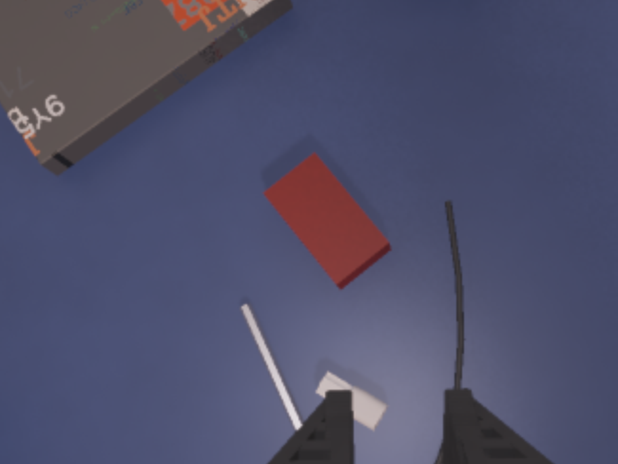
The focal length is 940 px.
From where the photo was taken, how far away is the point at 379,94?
49.6 cm

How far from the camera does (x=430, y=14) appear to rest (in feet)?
1.646

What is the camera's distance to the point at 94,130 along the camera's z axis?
0.495 meters

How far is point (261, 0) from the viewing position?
49.3cm

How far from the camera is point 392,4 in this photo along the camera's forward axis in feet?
1.661

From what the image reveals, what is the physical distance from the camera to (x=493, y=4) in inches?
19.60

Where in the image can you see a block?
(328, 221)

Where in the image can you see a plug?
[364, 400]

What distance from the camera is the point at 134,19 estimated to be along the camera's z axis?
50.2 centimetres

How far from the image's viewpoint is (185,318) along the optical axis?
48.5cm

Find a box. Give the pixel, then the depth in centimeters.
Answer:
[116, 10], 50.4 centimeters
